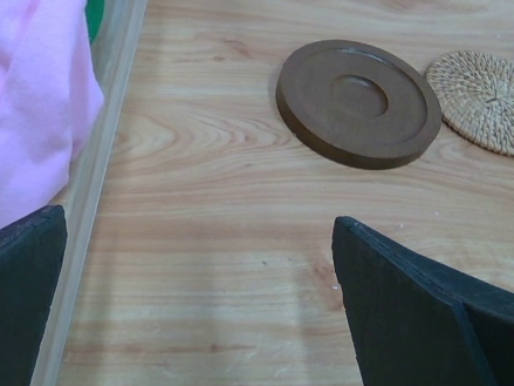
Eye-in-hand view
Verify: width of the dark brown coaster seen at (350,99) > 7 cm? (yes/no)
Yes
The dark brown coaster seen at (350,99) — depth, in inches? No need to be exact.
Roughly 12 in
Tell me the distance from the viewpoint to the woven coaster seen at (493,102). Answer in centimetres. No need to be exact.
Roughly 32 cm
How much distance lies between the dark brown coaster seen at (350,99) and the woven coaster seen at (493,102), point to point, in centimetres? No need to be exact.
Roughly 11 cm
